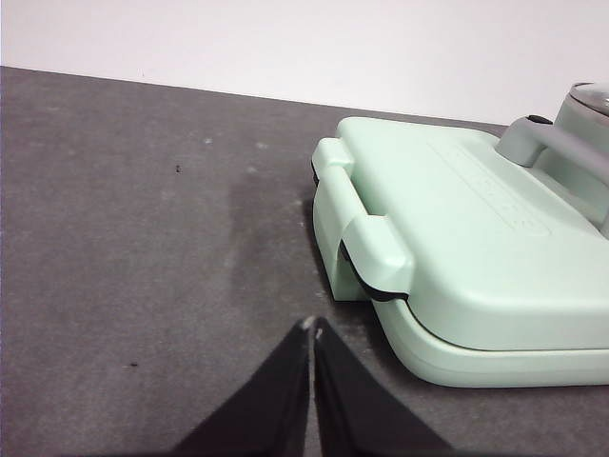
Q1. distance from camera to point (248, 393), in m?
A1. Around 0.082 metres.

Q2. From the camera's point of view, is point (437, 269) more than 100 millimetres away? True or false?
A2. True.

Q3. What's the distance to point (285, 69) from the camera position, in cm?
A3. Its depth is about 67.5 centimetres.

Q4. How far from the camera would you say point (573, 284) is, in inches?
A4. About 8.9 inches.

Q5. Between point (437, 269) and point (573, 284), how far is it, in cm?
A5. The distance is about 7.2 centimetres.

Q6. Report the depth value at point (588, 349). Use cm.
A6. Approximately 23.1 centimetres.

